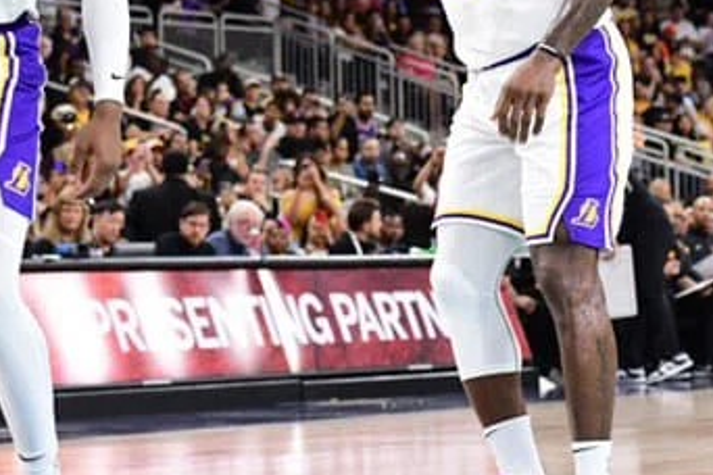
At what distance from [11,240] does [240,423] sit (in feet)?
26.6

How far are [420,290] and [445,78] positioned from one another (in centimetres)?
872

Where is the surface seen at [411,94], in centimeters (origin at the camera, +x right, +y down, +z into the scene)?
(53, -137, 2483)

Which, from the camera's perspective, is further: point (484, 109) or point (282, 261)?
point (282, 261)

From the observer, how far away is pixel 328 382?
15.4 m

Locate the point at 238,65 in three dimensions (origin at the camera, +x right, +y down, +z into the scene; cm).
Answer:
(-108, -158, 2390)

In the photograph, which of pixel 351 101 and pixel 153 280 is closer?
pixel 153 280

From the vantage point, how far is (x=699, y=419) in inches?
508

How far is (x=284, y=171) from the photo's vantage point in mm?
18777

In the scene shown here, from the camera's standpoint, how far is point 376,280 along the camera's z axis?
632 inches

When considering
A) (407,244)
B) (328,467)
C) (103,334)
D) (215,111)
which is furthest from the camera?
(215,111)

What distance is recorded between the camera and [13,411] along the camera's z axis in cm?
578

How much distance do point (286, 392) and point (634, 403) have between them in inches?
79.9

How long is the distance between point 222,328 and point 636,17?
13266 millimetres

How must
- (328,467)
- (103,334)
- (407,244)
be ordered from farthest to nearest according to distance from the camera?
(407,244) → (103,334) → (328,467)

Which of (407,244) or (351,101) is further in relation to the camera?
(351,101)

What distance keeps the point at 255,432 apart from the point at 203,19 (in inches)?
450

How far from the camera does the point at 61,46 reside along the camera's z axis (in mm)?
20950

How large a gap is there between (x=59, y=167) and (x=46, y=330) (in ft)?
11.9

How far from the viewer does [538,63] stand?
248 inches

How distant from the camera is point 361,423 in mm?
13510

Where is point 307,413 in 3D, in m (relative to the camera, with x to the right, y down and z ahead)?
(-0.28, 0.99, 14.65)

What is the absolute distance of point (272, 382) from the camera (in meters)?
15.1
